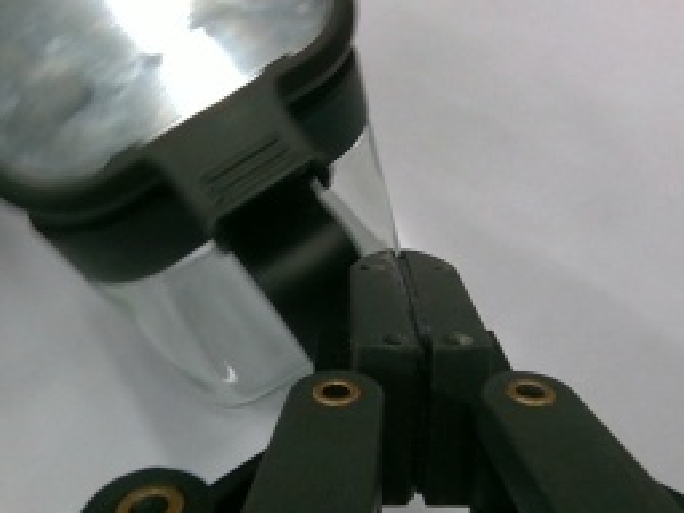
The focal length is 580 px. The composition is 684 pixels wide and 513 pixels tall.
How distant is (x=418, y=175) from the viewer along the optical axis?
20.5 centimetres

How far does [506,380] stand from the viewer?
73mm

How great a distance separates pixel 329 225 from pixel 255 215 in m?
0.012

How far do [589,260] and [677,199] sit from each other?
0.107 feet

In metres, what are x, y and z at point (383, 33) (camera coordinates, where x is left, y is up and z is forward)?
(-0.018, 0.098, 0.258)

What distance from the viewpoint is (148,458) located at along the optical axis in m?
0.174

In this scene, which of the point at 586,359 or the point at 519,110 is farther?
the point at 519,110

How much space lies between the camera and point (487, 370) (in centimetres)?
7.6

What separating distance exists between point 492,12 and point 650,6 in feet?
0.195

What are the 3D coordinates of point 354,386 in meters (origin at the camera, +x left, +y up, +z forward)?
(-0.001, -0.016, 0.071)

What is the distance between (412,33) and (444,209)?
10.0 cm

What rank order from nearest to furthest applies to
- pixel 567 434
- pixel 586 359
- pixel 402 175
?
pixel 567 434
pixel 586 359
pixel 402 175

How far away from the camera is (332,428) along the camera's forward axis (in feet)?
0.208

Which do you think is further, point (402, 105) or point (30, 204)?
point (402, 105)

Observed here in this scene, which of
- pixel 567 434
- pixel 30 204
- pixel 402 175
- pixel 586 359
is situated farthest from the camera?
pixel 402 175

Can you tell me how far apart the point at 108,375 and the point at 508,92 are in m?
0.174

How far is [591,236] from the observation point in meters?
0.170

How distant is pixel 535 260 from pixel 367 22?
15.0 cm

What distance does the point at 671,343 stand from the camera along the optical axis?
0.479ft

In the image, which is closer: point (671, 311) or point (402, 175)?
point (671, 311)

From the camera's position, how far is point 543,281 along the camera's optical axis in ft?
0.547

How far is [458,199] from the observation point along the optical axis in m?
0.193

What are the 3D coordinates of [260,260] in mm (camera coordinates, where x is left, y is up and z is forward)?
(12, -1, 89)
